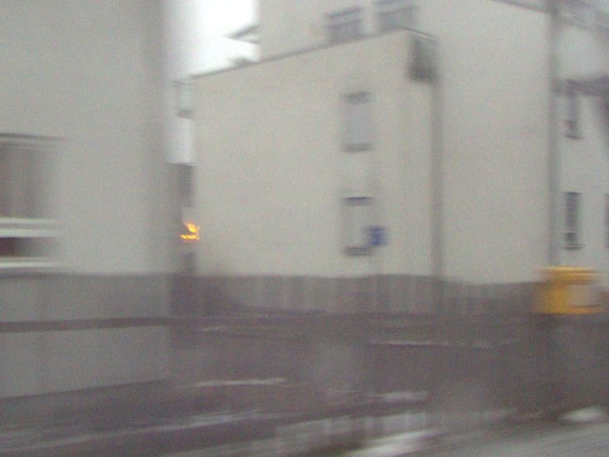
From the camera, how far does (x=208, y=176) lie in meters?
27.1

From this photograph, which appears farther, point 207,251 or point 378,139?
point 207,251

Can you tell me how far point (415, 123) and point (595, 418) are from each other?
14.8 meters

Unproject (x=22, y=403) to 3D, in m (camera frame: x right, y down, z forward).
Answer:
(-2.42, 1.44, 6.83)

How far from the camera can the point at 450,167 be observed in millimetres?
22838

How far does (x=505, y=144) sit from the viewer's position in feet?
71.5

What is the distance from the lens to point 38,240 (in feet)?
23.1

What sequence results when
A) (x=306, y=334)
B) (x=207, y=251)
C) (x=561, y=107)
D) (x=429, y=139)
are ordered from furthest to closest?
(x=207, y=251) → (x=429, y=139) → (x=561, y=107) → (x=306, y=334)

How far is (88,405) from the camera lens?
6.47 metres

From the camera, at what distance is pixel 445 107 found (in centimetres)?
2294

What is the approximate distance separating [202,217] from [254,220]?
8.01 feet

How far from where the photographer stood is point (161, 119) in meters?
7.74

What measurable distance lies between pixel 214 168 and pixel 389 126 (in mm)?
6990

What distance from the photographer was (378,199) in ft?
74.0

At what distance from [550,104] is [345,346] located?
1635 centimetres

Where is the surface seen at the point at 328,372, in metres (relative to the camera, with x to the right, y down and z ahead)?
(0.17, 1.00, 5.97)

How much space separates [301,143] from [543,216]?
7.14 meters

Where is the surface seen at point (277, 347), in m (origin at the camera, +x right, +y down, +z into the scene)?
(-0.19, 0.78, 5.62)

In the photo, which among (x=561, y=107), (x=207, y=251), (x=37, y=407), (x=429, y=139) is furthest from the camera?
(x=207, y=251)

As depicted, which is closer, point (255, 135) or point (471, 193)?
point (471, 193)

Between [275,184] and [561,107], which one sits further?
[275,184]

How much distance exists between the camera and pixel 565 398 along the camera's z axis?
855 cm

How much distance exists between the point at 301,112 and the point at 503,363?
17.4 metres
